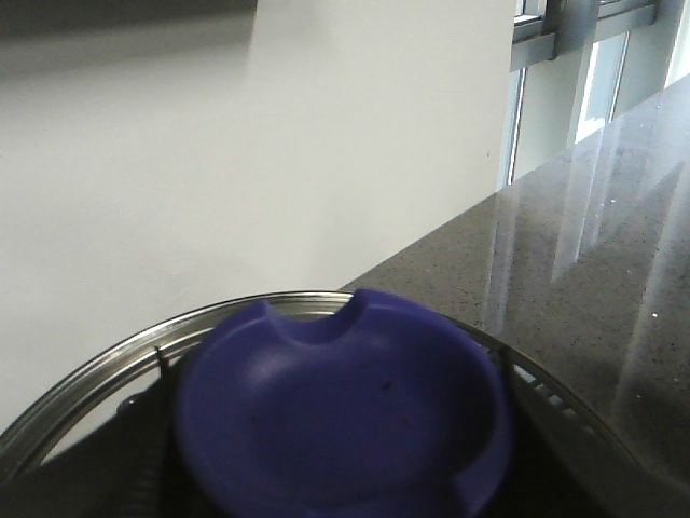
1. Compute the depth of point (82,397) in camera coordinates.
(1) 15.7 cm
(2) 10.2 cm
(1)
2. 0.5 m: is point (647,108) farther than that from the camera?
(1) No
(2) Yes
(2)
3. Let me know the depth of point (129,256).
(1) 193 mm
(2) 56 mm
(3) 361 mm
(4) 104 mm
(3)
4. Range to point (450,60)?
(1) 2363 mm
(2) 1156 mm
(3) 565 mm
(3)
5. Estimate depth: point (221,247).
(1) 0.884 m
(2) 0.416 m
(2)
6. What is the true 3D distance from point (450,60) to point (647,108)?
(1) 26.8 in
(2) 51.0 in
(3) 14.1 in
(1)
